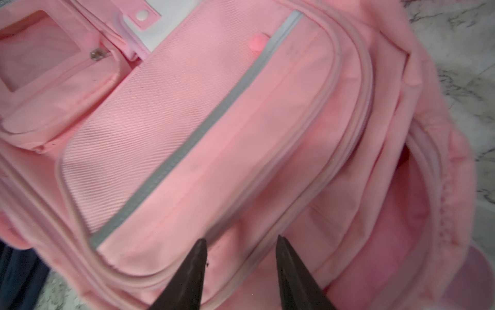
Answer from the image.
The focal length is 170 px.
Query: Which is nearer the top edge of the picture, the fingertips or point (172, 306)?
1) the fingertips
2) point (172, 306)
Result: 1
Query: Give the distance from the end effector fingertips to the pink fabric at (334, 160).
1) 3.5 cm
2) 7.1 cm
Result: 2
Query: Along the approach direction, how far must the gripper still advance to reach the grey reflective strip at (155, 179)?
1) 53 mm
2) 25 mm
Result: 2
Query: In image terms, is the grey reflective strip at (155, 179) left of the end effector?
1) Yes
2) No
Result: 1
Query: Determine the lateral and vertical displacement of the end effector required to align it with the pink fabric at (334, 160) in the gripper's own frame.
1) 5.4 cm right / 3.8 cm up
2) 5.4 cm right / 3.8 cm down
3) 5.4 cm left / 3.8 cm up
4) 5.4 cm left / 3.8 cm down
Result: 1
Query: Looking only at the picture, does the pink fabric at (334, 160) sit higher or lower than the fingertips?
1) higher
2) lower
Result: 1
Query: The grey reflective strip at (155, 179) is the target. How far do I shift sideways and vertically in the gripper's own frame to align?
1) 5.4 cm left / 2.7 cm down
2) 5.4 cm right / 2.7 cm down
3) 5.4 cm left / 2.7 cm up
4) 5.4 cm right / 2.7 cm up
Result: 3
